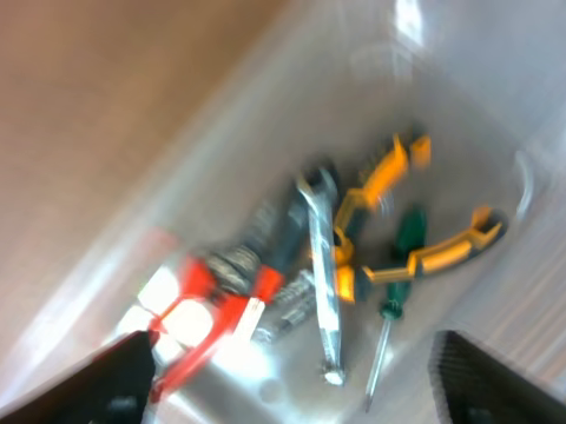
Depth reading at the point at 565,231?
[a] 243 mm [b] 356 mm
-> a
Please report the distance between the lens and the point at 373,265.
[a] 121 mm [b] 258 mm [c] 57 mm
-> b
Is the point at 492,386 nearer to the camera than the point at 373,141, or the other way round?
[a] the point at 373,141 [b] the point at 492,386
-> b
